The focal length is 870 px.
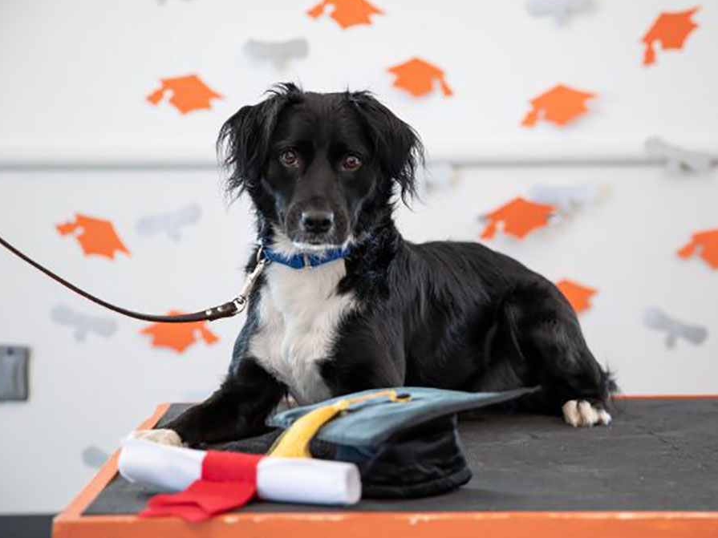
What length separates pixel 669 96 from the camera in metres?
2.93

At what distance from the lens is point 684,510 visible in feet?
3.98

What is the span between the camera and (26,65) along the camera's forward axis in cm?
297

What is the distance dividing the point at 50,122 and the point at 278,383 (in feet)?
5.29

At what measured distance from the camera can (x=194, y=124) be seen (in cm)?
295

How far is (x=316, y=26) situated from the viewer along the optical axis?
116 inches

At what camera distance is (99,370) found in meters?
2.99

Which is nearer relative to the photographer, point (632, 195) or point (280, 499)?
point (280, 499)

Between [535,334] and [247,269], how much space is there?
0.70 m

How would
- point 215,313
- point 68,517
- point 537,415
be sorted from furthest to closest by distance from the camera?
1. point 537,415
2. point 215,313
3. point 68,517

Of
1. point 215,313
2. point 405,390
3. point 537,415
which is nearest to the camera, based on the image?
point 405,390

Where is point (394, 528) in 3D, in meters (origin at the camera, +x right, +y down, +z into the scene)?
(0.05, 0.35, 1.16)

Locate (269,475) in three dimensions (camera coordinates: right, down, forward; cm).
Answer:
(-13, 29, 123)

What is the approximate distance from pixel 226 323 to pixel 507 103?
1211 millimetres

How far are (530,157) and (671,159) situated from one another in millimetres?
473

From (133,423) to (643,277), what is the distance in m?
1.80

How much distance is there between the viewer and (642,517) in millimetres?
1165

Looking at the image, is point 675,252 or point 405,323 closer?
point 405,323

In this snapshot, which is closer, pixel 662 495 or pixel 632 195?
pixel 662 495

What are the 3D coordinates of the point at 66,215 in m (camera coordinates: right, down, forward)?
(-0.98, -0.18, 2.96)

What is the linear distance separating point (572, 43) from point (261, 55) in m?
1.05

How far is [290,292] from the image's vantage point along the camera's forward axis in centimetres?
183

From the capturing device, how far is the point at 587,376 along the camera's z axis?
2.07 metres
